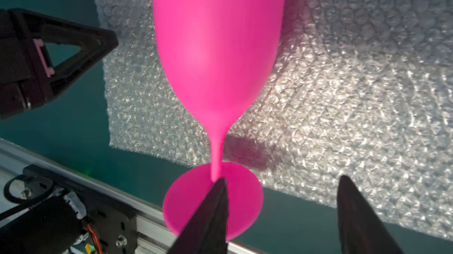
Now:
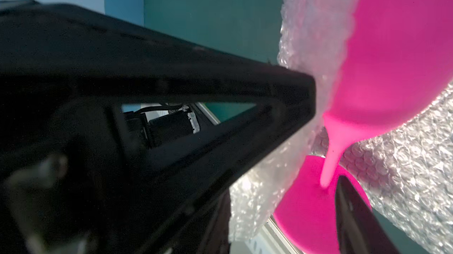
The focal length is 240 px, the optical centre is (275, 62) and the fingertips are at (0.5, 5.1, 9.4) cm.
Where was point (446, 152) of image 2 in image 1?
[325, 120]
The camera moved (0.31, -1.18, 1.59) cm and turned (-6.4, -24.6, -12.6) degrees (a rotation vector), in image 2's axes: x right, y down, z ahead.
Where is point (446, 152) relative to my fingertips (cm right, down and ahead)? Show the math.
In image 1: (325, 120)
Lens distortion: small
Without the rotation = (325, 120) rotated by (6.4, 24.6, 12.6) degrees = (433, 124)
Parallax in y = 124 − 152 = -28 px
Pixels from centre = 124 − 62 = 62 px
Depth = (focal length × move down − pixels from centre × move ahead) / parallax = (240 × (-1.18) − 62 × 1.59) / (-28) = (-283.2 − 98.58) / (-28) = -381.78 / (-28) = 13.6 cm
Right of the camera ≈ 9.7 cm
Down from the camera ≈ 4.8 cm
Offset = (right, down, depth) − fingertips = (9.7, 4.8, 13.6) − (0.5, 5.1, 9.4) = (9.2, -0.3, 4.2) cm
Is that point where the fingertips would close? no
